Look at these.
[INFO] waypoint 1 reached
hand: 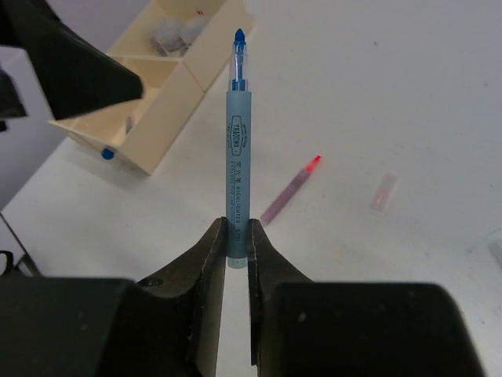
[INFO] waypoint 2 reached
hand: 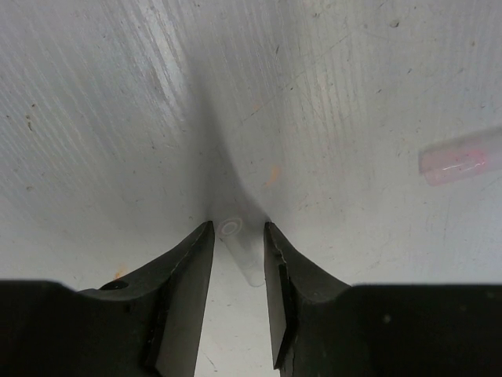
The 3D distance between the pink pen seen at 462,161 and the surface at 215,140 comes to 10.3cm.
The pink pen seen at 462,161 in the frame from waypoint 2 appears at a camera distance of 12.6cm.
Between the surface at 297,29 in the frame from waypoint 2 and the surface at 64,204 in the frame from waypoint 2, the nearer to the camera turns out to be the surface at 297,29 in the frame from waypoint 2.
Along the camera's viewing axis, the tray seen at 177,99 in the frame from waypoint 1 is 47.3cm out.
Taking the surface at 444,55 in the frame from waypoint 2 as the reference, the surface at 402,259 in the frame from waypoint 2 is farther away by 5.9cm.
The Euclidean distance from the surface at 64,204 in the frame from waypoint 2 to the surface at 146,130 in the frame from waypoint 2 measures 5.8cm.
